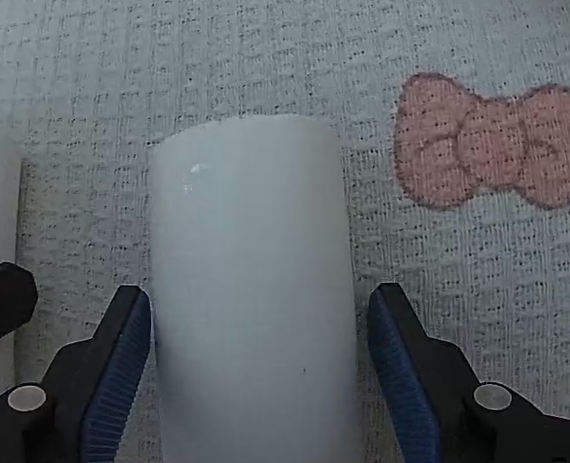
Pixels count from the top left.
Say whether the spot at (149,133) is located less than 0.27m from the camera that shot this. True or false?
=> True.
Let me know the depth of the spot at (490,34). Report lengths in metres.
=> Estimated at 0.126m.
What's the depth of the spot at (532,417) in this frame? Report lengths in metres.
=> 0.076m, roughly.
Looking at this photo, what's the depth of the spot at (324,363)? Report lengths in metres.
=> About 0.106m.
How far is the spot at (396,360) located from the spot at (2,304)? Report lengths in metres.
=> Straight line: 0.111m.
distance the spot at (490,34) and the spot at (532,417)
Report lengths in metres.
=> 0.098m
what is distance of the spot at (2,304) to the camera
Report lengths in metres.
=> I'd say 0.137m.
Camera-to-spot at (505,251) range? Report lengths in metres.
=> 0.122m from the camera.
